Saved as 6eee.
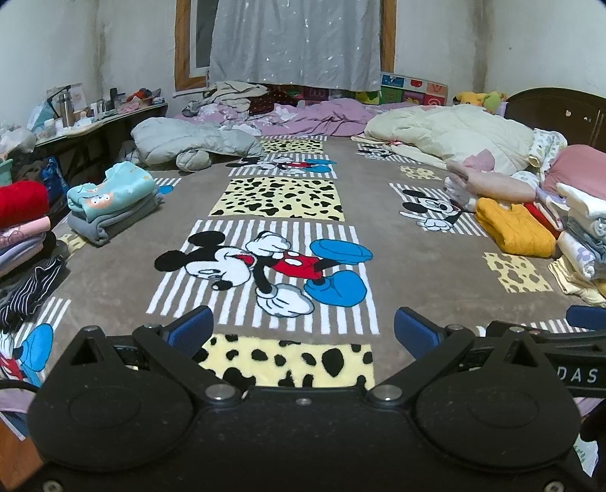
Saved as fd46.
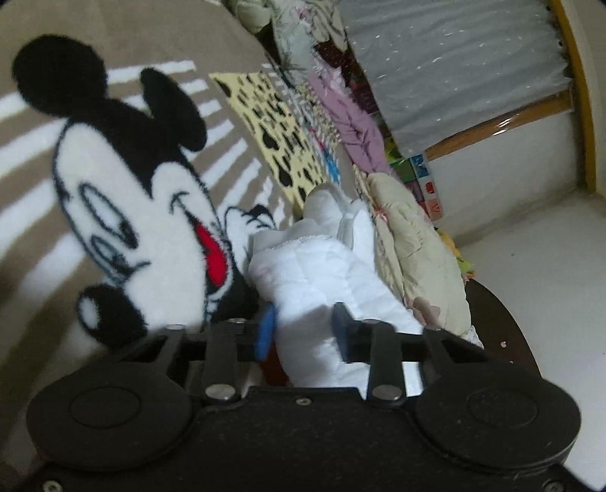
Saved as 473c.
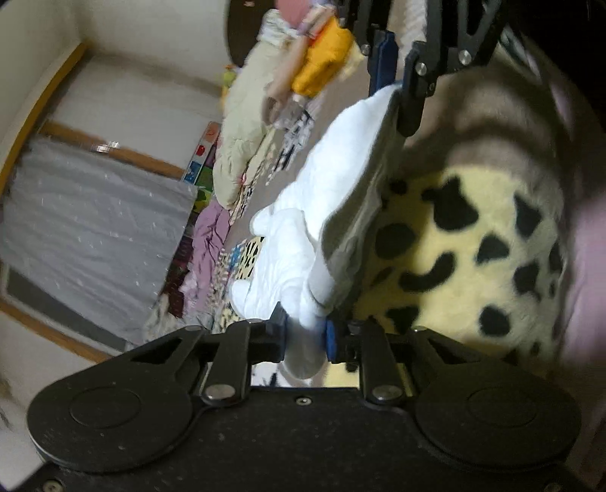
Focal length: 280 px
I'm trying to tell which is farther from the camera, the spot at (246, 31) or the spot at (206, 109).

spot at (206, 109)

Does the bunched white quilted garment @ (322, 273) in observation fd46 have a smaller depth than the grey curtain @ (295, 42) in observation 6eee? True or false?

True.

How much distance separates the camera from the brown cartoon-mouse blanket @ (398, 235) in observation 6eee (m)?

0.578

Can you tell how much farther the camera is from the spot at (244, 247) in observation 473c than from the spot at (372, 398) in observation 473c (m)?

0.735

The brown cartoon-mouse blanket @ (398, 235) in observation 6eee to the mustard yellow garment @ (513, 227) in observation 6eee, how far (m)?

0.293

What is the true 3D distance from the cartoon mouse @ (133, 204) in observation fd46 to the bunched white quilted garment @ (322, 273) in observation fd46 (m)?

0.112

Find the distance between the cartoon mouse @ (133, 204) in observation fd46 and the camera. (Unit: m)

0.116

